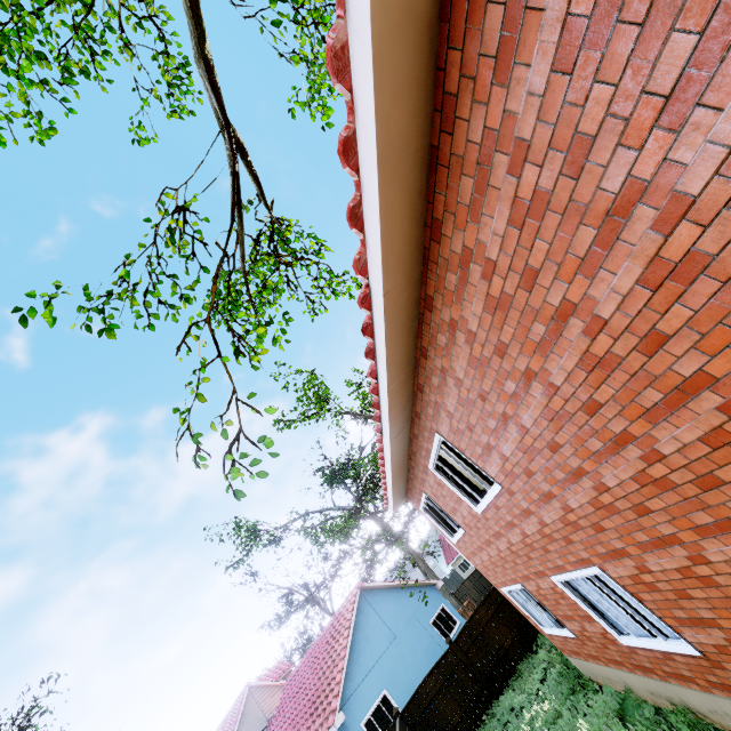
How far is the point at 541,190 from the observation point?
8.34 feet

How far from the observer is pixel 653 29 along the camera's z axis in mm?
1699

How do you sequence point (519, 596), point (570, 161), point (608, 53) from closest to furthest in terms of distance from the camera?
1. point (608, 53)
2. point (570, 161)
3. point (519, 596)

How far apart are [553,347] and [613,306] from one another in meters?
0.73

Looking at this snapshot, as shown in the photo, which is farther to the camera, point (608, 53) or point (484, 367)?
point (484, 367)

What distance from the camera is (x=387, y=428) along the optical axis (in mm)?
6637

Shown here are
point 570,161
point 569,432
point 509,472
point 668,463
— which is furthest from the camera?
point 509,472

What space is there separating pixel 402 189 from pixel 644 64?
164 centimetres

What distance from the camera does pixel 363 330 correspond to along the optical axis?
15.1 feet

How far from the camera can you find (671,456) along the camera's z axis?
314cm

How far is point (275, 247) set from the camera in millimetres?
8492

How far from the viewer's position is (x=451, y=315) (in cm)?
418

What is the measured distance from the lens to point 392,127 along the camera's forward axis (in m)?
2.58

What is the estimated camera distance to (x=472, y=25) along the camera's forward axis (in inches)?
88.0

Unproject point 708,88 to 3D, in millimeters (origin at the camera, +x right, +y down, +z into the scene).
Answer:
(1585, -1279, 1688)

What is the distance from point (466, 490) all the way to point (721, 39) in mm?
7544

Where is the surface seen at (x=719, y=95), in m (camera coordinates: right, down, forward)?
(1.62, -1.24, 1.68)

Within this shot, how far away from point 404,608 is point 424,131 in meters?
24.5

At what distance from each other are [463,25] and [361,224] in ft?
5.07

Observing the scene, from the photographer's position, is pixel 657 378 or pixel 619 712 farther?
pixel 619 712

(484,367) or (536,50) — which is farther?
(484,367)

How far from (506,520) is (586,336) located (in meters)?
4.99

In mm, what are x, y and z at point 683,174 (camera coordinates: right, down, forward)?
(1687, -1015, 1938)
